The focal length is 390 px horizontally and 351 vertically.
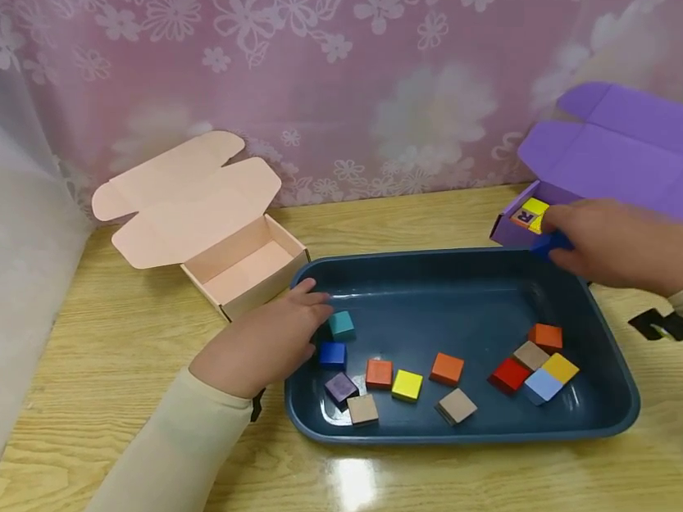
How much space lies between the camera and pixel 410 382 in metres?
0.432

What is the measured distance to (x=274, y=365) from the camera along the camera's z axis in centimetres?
35.1

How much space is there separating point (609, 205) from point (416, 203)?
335 mm

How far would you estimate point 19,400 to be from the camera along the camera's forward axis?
1.531 ft

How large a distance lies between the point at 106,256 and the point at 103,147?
0.623 ft

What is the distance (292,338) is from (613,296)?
43.4cm

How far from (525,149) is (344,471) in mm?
541

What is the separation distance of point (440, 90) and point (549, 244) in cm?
26.8

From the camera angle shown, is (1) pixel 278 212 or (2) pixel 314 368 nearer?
(2) pixel 314 368

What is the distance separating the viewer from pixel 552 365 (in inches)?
17.48

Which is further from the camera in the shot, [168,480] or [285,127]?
[285,127]

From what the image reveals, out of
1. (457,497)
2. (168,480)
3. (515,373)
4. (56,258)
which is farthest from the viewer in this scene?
(56,258)

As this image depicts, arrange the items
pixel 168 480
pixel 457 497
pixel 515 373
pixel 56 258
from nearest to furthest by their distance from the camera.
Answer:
pixel 168 480 < pixel 457 497 < pixel 515 373 < pixel 56 258

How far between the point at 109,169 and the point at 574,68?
25.94 inches

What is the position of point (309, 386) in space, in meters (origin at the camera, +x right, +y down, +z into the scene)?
(-0.039, 0.172, 0.462)

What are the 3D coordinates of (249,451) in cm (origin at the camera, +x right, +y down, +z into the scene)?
(-10.4, 24.5, 43.3)

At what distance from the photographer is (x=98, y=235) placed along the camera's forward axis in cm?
65.1

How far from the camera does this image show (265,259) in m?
0.599

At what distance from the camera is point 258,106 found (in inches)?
21.35

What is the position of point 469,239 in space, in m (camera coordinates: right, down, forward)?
(0.196, -0.028, 0.612)

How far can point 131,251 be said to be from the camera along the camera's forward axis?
0.508m

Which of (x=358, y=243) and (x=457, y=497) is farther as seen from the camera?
(x=358, y=243)

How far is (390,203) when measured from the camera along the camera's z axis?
0.675 meters
